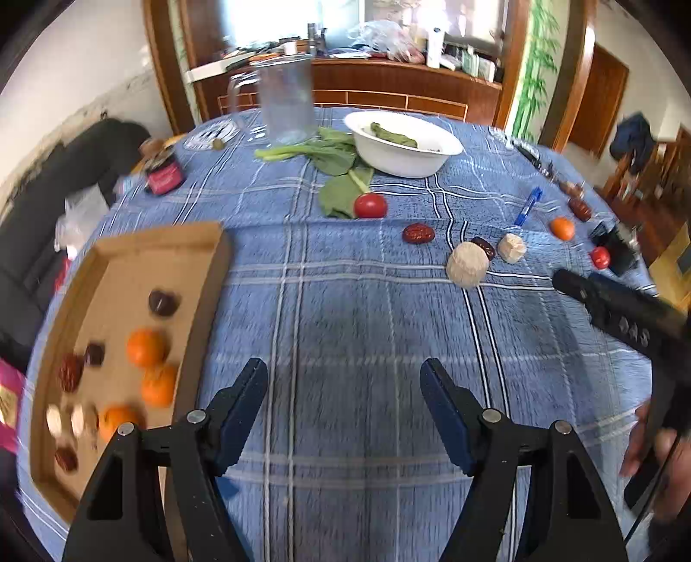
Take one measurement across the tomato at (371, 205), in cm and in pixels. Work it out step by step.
Real span ~ 3.2 cm
Endpoints: (353, 205), (387, 205)
Apparent span = 387 - 353 = 34 px
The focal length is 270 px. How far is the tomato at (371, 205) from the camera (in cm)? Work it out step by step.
Distance = focal length * real span / apparent span = 270 * 3.2 / 34 = 25.4 cm
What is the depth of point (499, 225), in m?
0.246
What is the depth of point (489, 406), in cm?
15.6
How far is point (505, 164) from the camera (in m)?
0.347
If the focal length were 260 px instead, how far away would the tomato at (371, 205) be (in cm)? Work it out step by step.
Distance = focal length * real span / apparent span = 260 * 3.2 / 34 = 24.5 cm
